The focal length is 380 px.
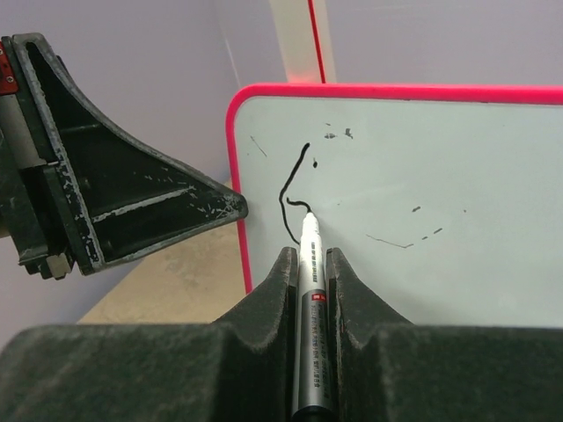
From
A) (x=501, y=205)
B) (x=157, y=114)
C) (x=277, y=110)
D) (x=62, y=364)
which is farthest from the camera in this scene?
(x=157, y=114)

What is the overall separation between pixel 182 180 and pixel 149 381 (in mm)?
171

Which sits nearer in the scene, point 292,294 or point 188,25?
point 292,294

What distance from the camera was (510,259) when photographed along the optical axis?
0.497 ft

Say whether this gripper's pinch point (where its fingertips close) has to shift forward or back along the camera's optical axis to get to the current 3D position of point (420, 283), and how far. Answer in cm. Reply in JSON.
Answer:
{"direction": "forward", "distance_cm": 3.4}

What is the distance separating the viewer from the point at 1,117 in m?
0.153

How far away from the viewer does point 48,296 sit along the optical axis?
1.690 feet

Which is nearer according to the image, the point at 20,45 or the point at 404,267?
the point at 20,45

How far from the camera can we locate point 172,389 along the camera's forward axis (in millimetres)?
33

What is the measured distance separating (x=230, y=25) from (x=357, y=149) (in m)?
0.572

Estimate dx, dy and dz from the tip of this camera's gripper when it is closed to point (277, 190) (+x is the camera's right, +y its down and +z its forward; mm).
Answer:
(-14, -40, 67)

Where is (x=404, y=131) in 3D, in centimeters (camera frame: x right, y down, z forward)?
(5.3, -3.4, 16.1)

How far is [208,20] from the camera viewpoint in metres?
0.646

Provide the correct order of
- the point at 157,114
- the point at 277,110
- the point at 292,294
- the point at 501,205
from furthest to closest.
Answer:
the point at 157,114 > the point at 277,110 > the point at 501,205 > the point at 292,294

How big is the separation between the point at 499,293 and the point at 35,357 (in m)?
0.172

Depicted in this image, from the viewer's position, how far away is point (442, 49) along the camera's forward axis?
0.485 metres

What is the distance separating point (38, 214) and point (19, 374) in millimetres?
148

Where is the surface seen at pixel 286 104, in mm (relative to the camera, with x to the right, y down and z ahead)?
(3, -53, 192)

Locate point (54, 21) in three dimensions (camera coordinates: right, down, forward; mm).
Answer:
(-263, -221, 470)

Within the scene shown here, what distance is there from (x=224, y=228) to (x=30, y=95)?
450 mm

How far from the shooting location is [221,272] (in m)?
0.527

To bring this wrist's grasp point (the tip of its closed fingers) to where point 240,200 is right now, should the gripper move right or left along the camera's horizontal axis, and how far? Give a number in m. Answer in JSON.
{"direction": "left", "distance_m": 0.034}

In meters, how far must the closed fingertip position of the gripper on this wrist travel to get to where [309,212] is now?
0.063

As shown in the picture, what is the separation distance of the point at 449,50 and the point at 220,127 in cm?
40.3

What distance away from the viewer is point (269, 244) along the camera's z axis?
23.1 centimetres

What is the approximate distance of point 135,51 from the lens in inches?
21.80

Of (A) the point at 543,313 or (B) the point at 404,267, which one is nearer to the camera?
(A) the point at 543,313
